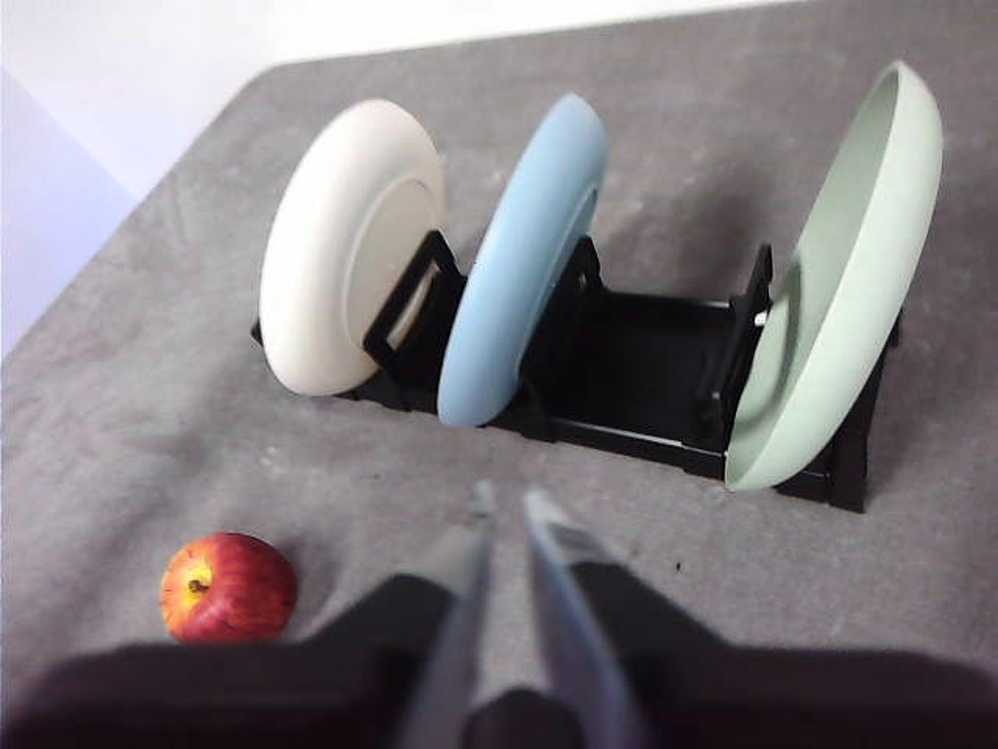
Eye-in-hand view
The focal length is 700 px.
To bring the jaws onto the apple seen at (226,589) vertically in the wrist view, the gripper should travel 19 cm down.
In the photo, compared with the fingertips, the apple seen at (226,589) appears lower.
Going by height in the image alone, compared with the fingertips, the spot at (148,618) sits lower.
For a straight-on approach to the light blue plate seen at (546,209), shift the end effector 2 cm to the right and 3 cm up.
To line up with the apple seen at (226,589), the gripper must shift left.
